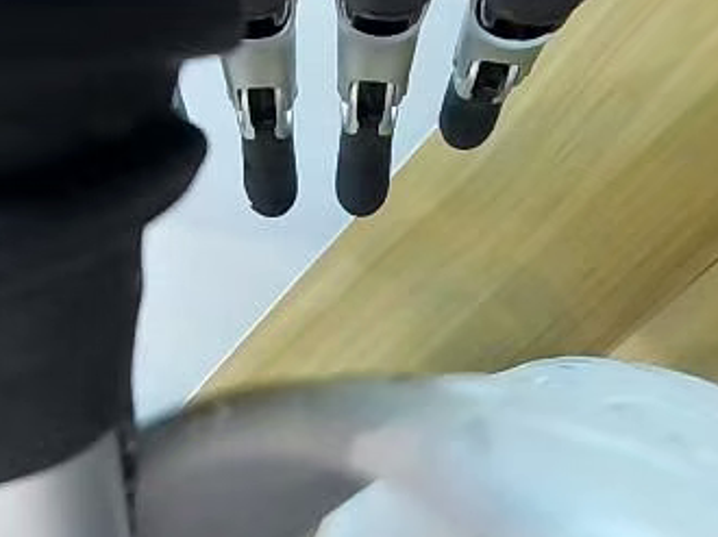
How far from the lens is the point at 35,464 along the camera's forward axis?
5.7 cm

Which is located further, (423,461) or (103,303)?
(423,461)

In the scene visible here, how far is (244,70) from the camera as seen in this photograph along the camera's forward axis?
0.410 ft

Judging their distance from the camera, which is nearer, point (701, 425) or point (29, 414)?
point (29, 414)

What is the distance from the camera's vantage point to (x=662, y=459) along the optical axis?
106 mm

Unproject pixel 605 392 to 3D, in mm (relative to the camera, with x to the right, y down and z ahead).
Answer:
(43, 21, 119)

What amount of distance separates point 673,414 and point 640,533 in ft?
0.13

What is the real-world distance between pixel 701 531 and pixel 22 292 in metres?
0.09

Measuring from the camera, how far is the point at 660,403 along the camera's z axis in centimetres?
12.0

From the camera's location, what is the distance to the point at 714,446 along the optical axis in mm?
115

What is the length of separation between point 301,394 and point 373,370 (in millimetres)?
84

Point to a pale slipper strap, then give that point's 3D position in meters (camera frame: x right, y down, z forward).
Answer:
[558, 438], at (0.026, 0.022, 0.091)

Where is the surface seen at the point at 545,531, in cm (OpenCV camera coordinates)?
(2.2, 3.1, 8.1)

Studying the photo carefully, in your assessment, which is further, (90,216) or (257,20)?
(257,20)

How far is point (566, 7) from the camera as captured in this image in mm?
99

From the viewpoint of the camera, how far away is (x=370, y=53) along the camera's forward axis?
127 millimetres

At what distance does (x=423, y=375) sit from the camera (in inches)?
6.64
